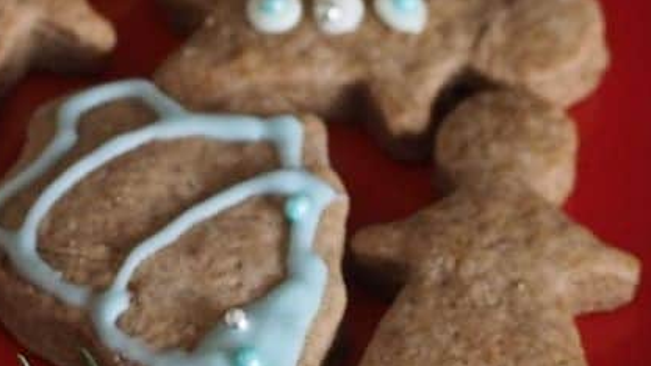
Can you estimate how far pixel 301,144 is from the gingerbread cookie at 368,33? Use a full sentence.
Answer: Pixel 301,144 lies at a distance from the gingerbread cookie at 368,33 of about 2.2 cm.
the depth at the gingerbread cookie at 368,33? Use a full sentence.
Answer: The gingerbread cookie at 368,33 appears at a camera distance of 46.8 cm.
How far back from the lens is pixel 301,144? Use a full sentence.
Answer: In this image, the depth of pixel 301,144 is roughly 45.6 cm.
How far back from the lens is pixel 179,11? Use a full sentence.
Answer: Measured from the camera, pixel 179,11 is 48.1 cm away.
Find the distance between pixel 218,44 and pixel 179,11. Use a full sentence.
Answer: Going straight from pixel 218,44 to pixel 179,11 covers 1.6 cm.
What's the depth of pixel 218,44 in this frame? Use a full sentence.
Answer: Along the camera's viewing axis, pixel 218,44 is 46.7 cm out.
